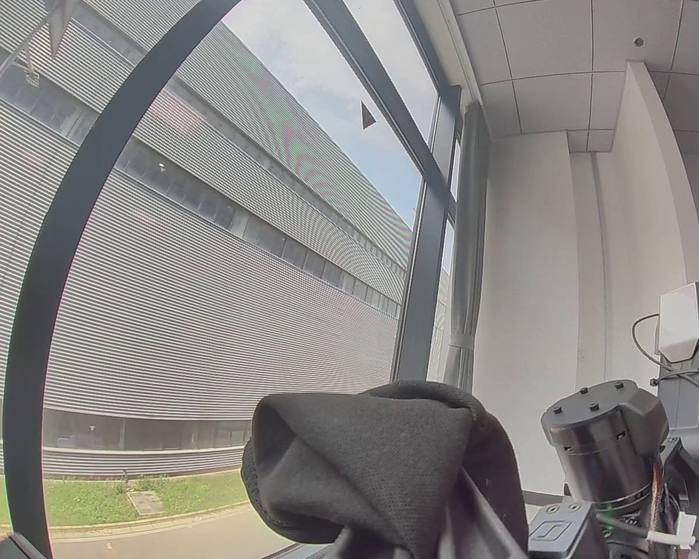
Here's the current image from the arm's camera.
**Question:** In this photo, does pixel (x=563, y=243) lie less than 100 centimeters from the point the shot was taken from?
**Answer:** No

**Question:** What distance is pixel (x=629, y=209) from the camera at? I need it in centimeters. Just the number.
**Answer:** 159.7

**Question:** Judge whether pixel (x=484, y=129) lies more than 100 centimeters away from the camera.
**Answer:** Yes

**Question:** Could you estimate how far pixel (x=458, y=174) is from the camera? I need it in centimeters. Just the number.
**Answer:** 191.9

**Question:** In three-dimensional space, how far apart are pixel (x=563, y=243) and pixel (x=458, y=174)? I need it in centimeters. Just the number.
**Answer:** 88.4

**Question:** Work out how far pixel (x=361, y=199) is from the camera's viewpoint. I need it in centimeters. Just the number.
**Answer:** 129.7

